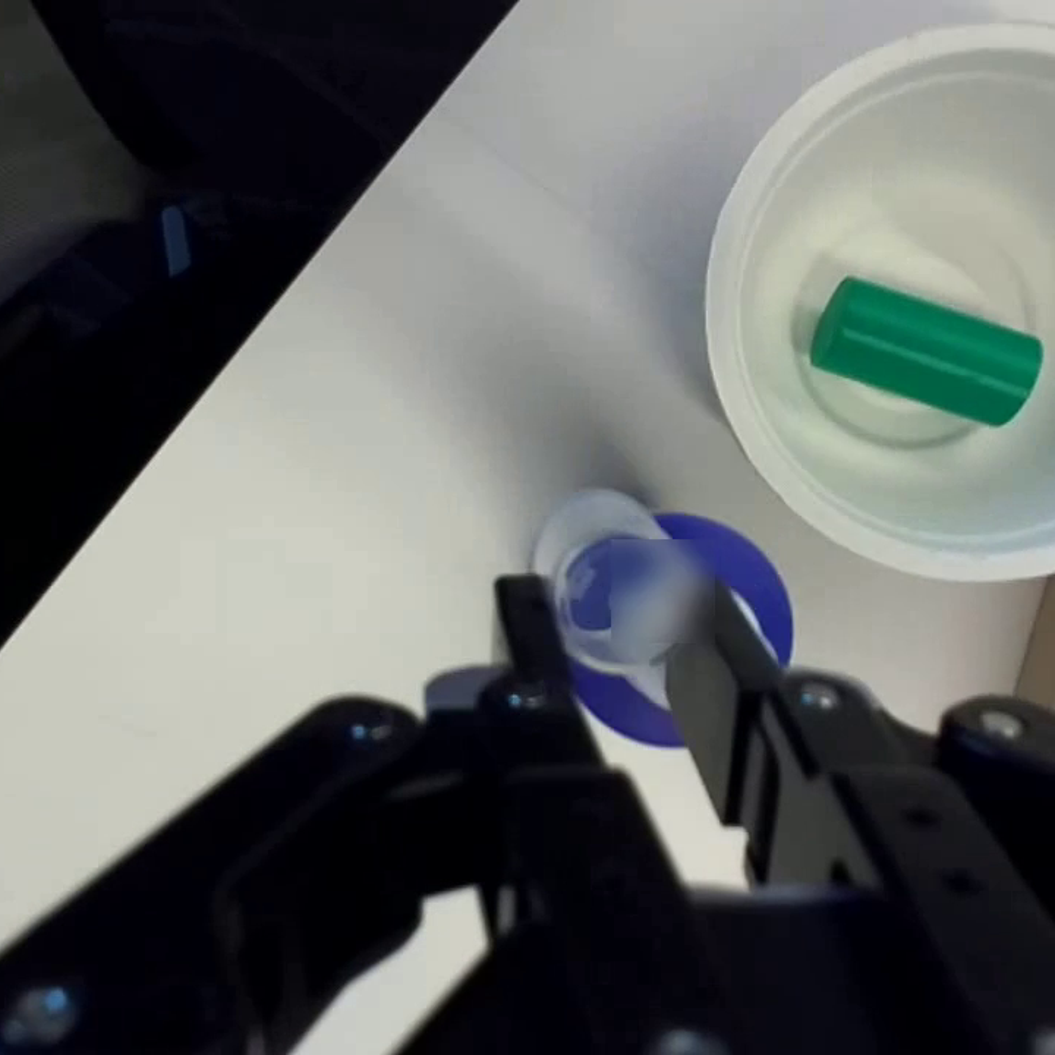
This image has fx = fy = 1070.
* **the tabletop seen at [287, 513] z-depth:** 377 mm
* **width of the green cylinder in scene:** 30 mm
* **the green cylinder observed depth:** 333 mm
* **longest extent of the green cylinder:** 67 mm
